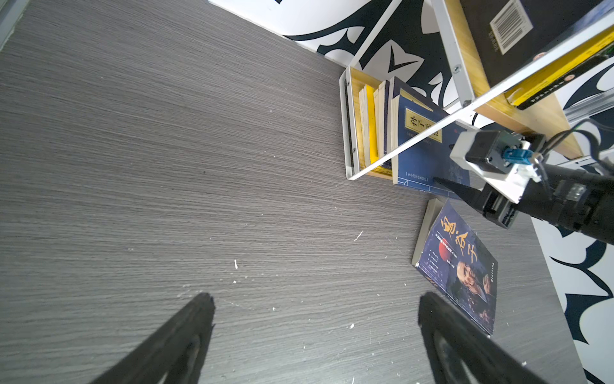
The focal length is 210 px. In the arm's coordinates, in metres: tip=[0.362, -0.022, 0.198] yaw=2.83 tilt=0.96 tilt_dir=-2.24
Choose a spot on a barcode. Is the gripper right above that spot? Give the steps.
Barcode: pixel (510, 24)
Going straight down, the gripper lands at: (242, 293)
Gap right in the picture: about 0.179 m
Gap up in the picture: about 0.217 m
Picture right, in the arm's axes = (cos(yaw), sin(yaw)) = (cos(2.83), sin(2.83)) = (-0.952, 0.307)
Picture up, in the arm's axes = (-sin(yaw), cos(yaw)) = (-0.307, -0.952)
Move = gap right * picture right + gap up * picture up = 0.179 * (-0.952, 0.307) + 0.217 * (-0.307, -0.952) = (-0.237, -0.152) m
Target = tip + move = (0.362, -0.022) + (-0.237, -0.152) = (0.125, -0.174) m
Distance to move = sqrt((-0.237)^2 + (-0.152)^2) = 0.282 m
Lined up (within 0.02 m)? 0.282 >= 0.02, so no
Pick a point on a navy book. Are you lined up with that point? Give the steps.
Navy book: pixel (425, 162)
Going straight down, the gripper lands at: (242, 293)
Gap right in the picture: about 0.242 m
Gap up in the picture: about 0.171 m
Picture right, in the arm's axes = (cos(yaw), sin(yaw)) = (cos(2.83), sin(2.83)) = (-0.952, 0.307)
Picture up, in the arm's axes = (-sin(yaw), cos(yaw)) = (-0.307, -0.952)
Move = gap right * picture right + gap up * picture up = 0.242 * (-0.952, 0.307) + 0.171 * (-0.307, -0.952) = (-0.283, -0.088) m
Target = tip + move = (0.362, -0.022) + (-0.283, -0.088) = (0.079, -0.110) m
Distance to move = sqrt((-0.283)^2 + (-0.088)^2) = 0.296 m
Lined up (within 0.02 m)? 0.296 >= 0.02, so no
